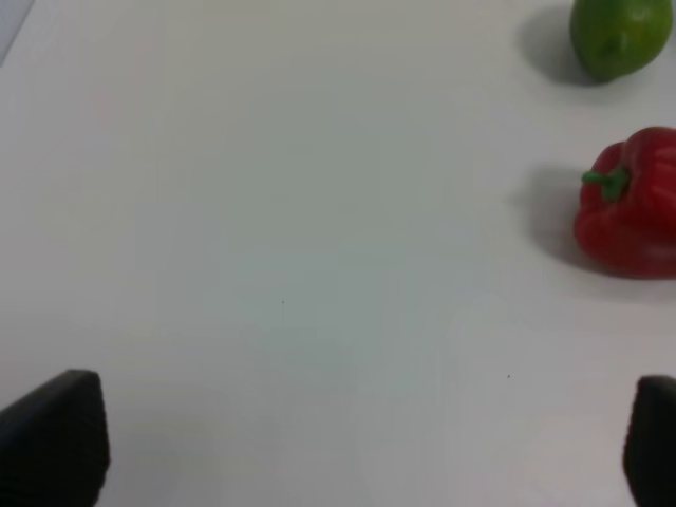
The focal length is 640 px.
<question>How far into the scene is the lime at pixel (x=620, y=37), counting from the camera? A rough figure will do.</question>
<answer>42 centimeters</answer>
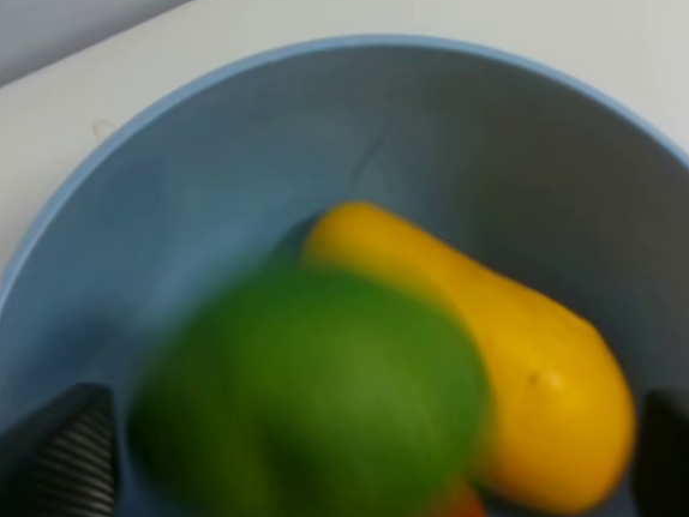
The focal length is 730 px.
<question>How far into the scene is pixel (x=684, y=478), counting from the camera? A rough figure will do.</question>
<answer>11 centimeters</answer>
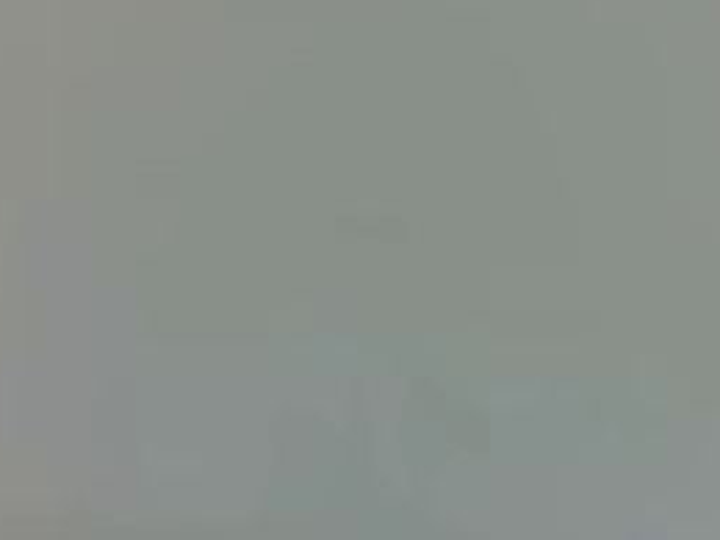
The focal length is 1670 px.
<question>How far into the scene is pixel (x=128, y=430), counting from the camera? A rough figure will do.</question>
<answer>41 centimeters</answer>
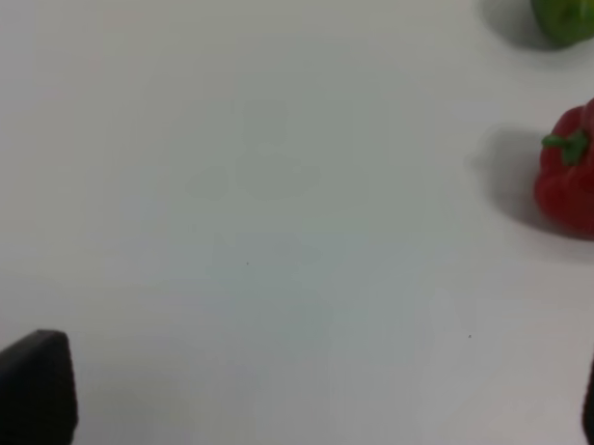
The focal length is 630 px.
<question>How far into the scene is pixel (x=167, y=80), counting from the camera? A rough figure will do.</question>
<answer>48 centimeters</answer>
